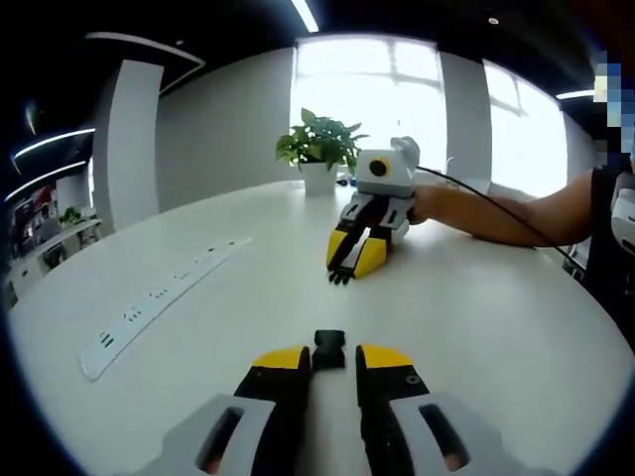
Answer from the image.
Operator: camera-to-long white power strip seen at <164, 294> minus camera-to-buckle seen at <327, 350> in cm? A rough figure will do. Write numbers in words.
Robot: six centimetres
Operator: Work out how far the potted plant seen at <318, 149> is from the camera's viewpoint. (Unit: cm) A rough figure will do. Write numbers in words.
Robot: seventy centimetres
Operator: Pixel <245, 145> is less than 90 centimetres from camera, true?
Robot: nope
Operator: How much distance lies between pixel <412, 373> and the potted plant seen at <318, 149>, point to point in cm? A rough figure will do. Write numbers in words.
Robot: seventy-five centimetres
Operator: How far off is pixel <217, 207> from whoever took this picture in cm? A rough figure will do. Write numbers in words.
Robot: sixty-two centimetres
